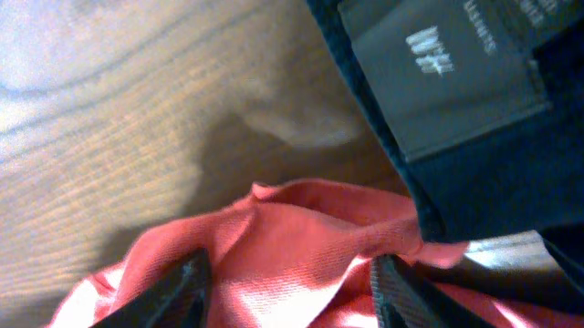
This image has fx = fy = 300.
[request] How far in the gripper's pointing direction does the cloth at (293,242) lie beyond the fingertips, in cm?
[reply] roughly 1.0 centimeters
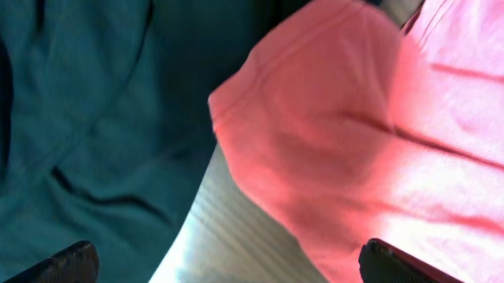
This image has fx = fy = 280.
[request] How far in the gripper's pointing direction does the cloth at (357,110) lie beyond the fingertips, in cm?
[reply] roughly 12.6 centimeters
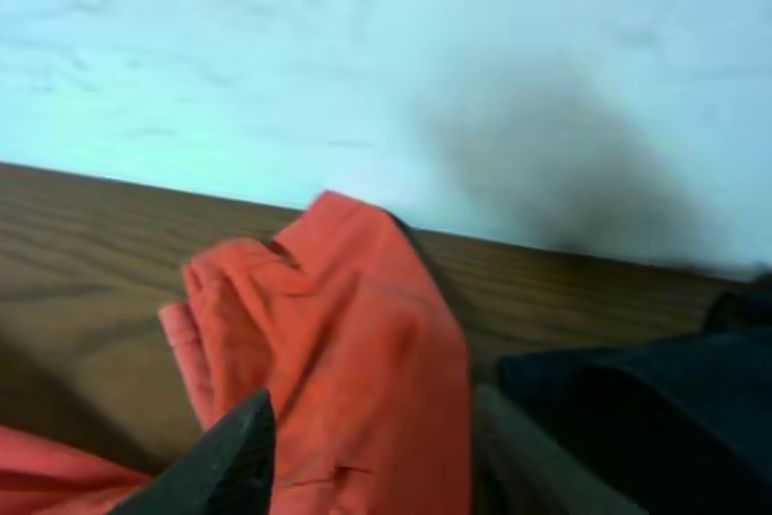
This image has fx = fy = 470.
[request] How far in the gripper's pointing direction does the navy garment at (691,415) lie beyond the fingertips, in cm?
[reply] roughly 1.1 centimeters
